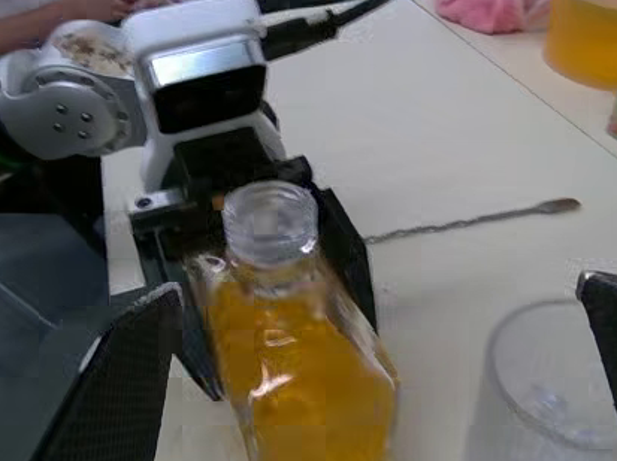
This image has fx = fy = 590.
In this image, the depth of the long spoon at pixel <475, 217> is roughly 41.3 cm.
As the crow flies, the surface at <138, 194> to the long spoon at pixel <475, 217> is 25.2 cm.
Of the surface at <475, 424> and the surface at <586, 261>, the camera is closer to the surface at <475, 424>.
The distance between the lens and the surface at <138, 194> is 45.4 cm.
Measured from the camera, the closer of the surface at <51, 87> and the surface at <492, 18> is the surface at <51, 87>.
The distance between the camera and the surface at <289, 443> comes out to 18.7 cm.
